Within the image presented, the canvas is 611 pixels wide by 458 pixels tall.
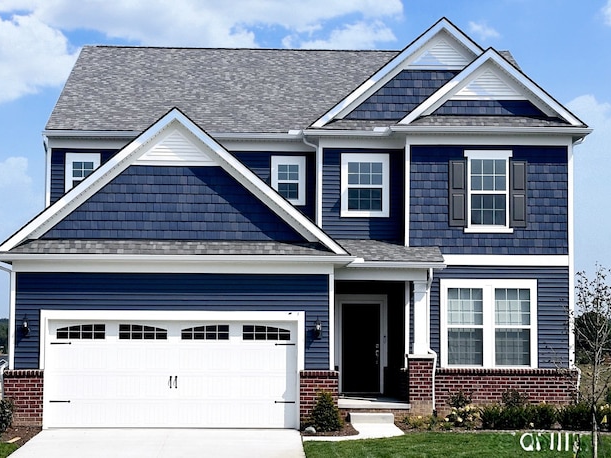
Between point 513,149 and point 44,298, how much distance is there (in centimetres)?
1083

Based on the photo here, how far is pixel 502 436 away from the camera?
55.7ft

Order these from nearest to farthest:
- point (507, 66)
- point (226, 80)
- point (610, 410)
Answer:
1. point (610, 410)
2. point (507, 66)
3. point (226, 80)

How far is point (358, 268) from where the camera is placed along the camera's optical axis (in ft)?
67.2

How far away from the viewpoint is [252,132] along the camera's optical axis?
924 inches

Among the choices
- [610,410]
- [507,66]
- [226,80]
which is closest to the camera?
[610,410]

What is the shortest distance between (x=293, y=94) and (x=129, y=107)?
4.40 meters

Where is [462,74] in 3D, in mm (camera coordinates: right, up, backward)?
(3621, 3563, -21662)

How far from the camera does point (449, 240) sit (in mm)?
21363

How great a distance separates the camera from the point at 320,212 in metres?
22.2

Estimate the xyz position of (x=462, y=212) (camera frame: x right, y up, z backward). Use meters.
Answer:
(3.57, 0.38, -21.38)

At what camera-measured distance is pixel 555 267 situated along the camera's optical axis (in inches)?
839

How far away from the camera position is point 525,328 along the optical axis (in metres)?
21.1

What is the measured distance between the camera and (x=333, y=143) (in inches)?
879

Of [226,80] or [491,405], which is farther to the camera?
[226,80]

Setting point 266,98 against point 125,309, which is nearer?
point 125,309

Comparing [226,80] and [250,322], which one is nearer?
[250,322]

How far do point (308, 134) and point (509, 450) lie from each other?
936 cm

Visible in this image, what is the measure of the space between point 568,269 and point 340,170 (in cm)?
571

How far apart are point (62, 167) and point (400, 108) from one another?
28.2ft

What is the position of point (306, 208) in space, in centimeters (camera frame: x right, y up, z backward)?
(2, 51, -2336)

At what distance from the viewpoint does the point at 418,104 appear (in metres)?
22.3

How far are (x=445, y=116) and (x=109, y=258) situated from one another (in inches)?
331
